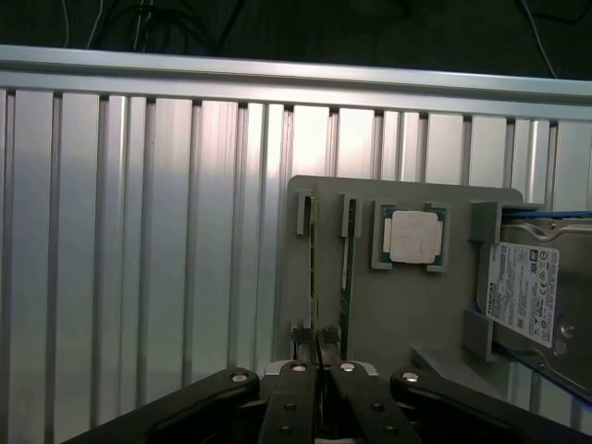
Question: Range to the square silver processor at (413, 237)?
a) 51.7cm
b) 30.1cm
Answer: b

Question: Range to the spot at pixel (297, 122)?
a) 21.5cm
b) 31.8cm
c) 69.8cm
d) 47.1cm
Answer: b

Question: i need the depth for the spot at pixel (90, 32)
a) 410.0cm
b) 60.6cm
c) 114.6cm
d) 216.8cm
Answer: c

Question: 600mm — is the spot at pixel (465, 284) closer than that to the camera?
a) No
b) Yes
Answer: b

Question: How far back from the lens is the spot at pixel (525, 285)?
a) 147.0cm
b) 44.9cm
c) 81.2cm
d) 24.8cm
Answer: d

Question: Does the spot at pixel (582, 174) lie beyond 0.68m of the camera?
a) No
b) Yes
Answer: a

